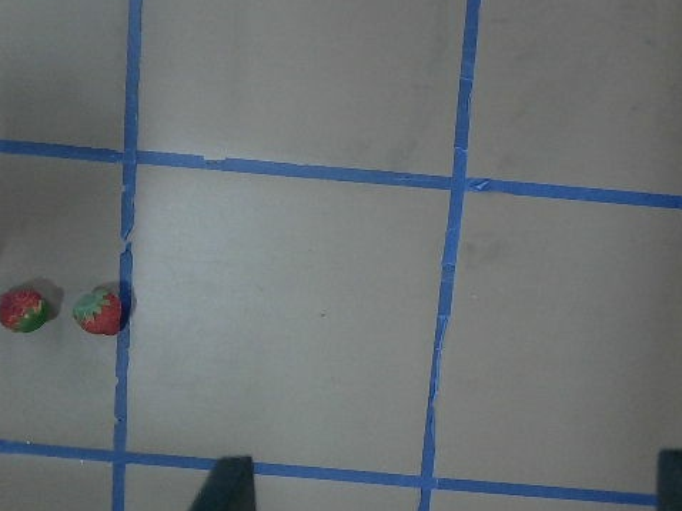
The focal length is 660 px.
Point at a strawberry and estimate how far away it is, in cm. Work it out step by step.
Position in the image: (96, 313)
Edge pixels: (97, 289), (97, 333)
Size in pixels = 333 − 289 = 44 px
True size ≈ 3.2 cm
Distance from the camera = focal length × true size / size in pixels = 660 × 3.2 / 44 = 48.0 cm
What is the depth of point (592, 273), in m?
0.503
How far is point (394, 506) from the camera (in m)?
0.530
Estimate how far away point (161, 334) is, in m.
0.509
